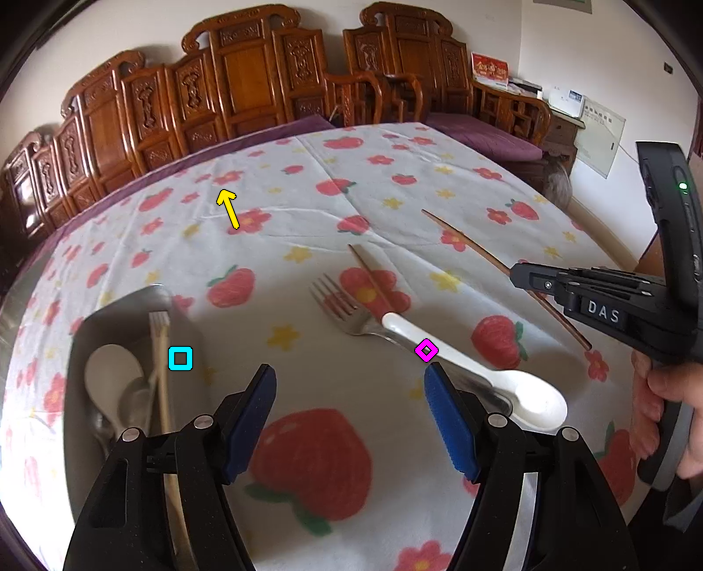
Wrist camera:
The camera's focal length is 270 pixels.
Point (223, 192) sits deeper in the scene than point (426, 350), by 0.175 m.
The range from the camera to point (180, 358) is 0.144 m.
